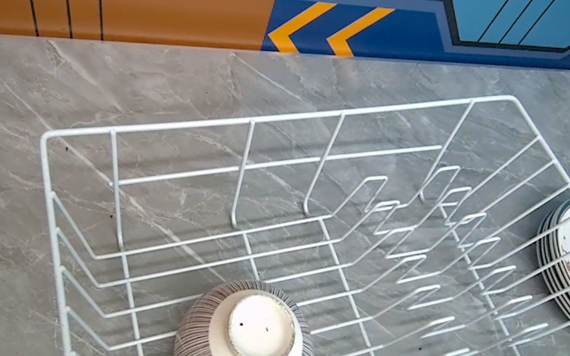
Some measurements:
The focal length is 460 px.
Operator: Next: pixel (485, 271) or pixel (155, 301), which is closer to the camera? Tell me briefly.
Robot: Pixel (155, 301) is nearer the lens.
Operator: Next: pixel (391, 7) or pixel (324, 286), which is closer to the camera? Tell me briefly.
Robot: Pixel (324, 286) is nearer the lens.
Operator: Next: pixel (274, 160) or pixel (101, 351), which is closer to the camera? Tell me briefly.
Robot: Pixel (101, 351) is nearer the lens.
